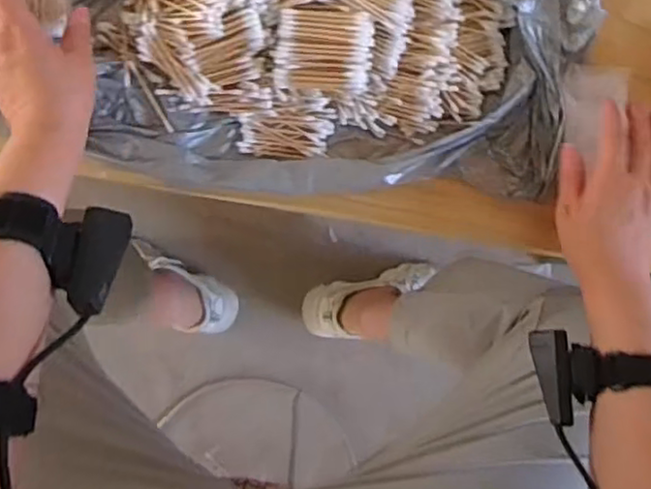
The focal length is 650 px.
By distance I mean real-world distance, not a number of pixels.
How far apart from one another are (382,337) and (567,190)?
46.2 centimetres

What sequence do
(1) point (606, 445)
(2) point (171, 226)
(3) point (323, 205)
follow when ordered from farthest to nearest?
(2) point (171, 226) > (3) point (323, 205) > (1) point (606, 445)

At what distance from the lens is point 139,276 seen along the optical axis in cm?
84.9

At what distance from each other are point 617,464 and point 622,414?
34 mm

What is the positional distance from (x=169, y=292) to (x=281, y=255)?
0.716ft

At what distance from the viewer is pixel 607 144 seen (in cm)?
53.0

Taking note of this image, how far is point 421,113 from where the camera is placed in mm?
558

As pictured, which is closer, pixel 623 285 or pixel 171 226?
pixel 623 285

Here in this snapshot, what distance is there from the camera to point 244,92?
54.3cm

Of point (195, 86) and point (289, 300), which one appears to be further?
point (289, 300)

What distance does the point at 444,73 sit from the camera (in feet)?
1.777

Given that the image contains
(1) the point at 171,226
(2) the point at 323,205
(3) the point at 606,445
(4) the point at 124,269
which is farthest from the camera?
(1) the point at 171,226

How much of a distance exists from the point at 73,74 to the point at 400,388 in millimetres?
774

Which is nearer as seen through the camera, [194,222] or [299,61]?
[299,61]

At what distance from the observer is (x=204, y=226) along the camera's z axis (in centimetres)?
108.6

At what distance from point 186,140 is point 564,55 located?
1.104 feet

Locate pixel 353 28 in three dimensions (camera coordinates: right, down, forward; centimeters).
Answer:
(2.3, -17.9, 52.2)

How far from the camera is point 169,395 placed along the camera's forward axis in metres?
1.109

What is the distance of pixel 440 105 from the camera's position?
0.557 meters

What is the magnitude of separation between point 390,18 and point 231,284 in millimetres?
669

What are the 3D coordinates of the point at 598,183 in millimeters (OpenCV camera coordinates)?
(225, -51, 528)

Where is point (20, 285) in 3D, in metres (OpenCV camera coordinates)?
(-0.193, 0.024, 0.430)

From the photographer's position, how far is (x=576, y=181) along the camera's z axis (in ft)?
1.766
